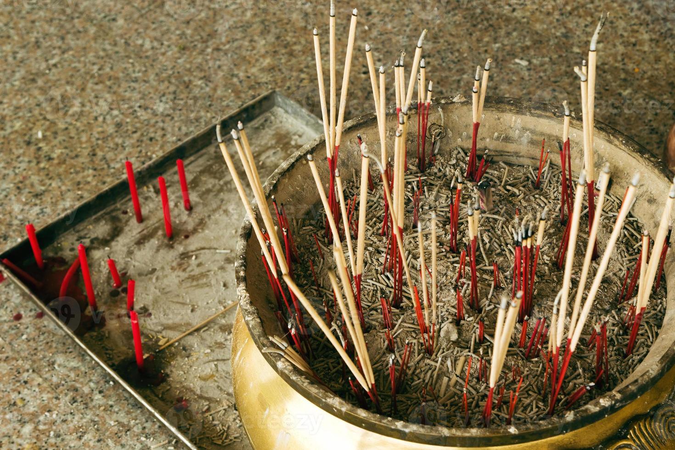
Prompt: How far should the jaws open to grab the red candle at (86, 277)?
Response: Best guess: 0.4 inches.

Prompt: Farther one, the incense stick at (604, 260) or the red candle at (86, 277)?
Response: the red candle

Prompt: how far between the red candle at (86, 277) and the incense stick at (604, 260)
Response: ~27.4 inches

